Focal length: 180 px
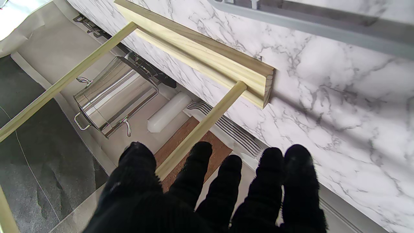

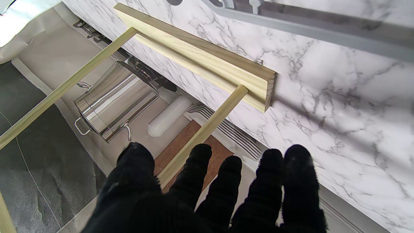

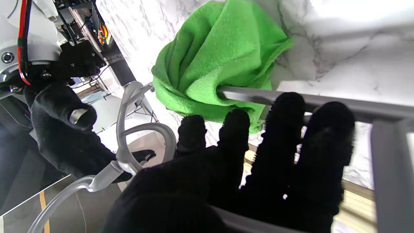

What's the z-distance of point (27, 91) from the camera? roughly 19.8 cm
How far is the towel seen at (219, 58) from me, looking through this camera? roughly 15.4 cm
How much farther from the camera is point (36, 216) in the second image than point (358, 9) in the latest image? 35.8 cm
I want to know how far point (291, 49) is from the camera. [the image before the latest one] roughly 15.3 cm
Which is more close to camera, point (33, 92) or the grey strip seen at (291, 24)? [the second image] the grey strip seen at (291, 24)
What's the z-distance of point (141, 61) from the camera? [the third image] roughly 63.9 cm
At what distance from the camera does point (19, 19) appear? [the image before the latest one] roughly 74.8 cm
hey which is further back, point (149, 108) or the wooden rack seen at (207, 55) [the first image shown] point (149, 108)
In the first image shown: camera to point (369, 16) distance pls roughly 10.0 cm
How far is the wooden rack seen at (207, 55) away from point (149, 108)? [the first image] roughly 38.9 cm
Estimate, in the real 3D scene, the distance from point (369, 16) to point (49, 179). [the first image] roughly 73.8 cm
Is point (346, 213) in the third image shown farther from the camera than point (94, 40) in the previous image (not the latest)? nope
